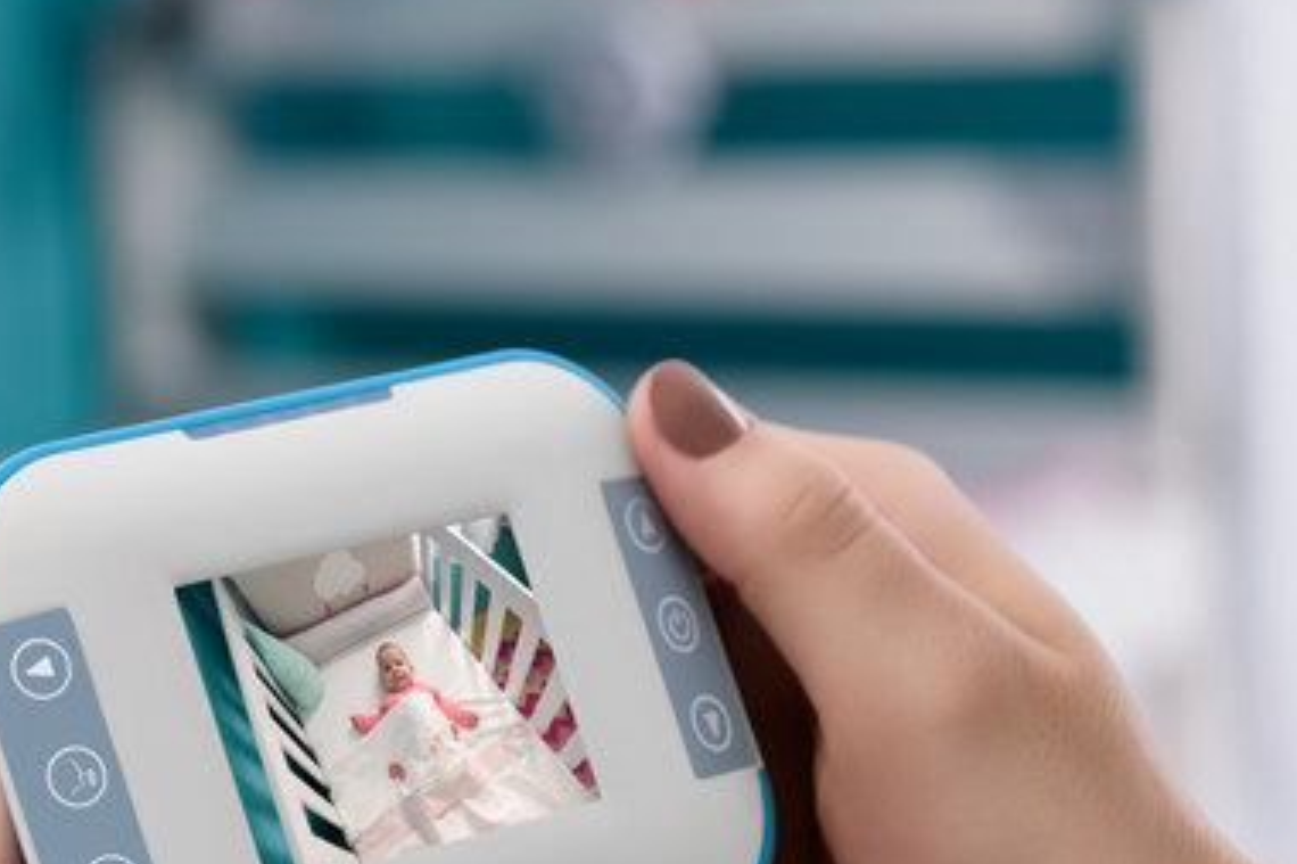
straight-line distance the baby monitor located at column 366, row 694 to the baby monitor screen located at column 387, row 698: 0.003 m.
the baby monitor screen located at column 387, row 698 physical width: 0.046 m.
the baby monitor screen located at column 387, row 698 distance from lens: 0.375 m.
